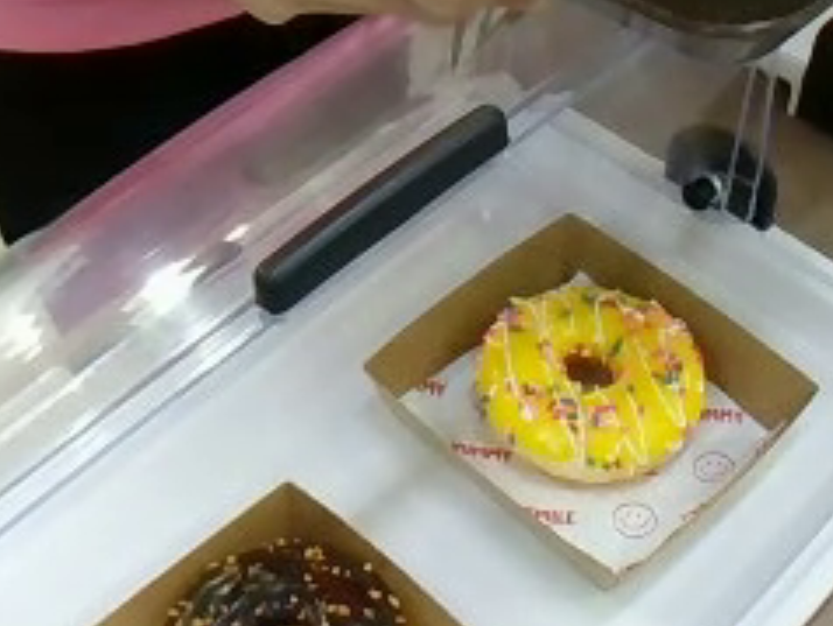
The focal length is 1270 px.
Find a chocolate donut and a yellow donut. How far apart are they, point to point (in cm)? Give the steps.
Chocolate donut: at (295, 603), depth: about 46.3 cm
Yellow donut: at (589, 375), depth: about 52.1 cm
Gap across the image: about 14.7 cm
Depth gap = 52.1 - 46.3 = 5.8 cm
Straight-line distance = sqrt(gap across the image^2 + depth gap^2) = sqrt(14.7^2 + 5.8^2) = 15.8 cm
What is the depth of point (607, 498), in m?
0.502
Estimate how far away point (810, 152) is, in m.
0.630
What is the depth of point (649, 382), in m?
0.508
